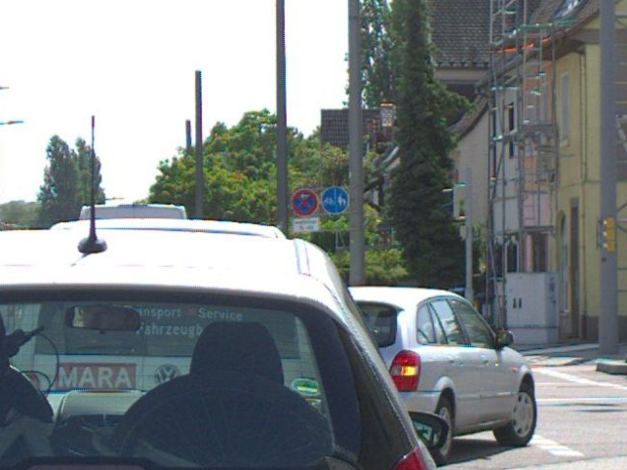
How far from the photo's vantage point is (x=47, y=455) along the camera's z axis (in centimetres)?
751

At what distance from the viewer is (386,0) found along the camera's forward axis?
72.4 meters

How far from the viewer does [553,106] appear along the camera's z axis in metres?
77.9

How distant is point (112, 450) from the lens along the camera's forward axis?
7.80m

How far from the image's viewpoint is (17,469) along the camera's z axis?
779cm

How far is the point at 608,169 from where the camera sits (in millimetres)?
68868

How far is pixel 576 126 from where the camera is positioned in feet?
235

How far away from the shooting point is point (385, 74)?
2851 inches
